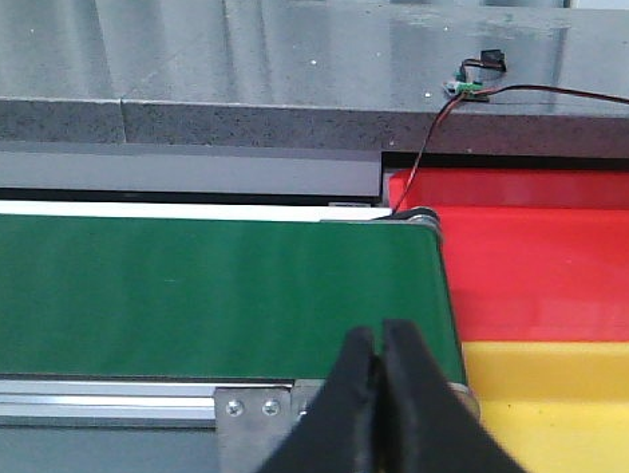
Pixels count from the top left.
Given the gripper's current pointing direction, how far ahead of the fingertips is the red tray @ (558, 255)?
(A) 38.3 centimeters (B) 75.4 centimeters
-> A
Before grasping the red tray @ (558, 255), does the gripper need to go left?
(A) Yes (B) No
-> B
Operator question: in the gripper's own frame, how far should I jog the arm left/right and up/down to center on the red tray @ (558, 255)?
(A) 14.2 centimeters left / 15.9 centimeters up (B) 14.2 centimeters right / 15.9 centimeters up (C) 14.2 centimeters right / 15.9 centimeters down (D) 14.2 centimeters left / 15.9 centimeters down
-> C
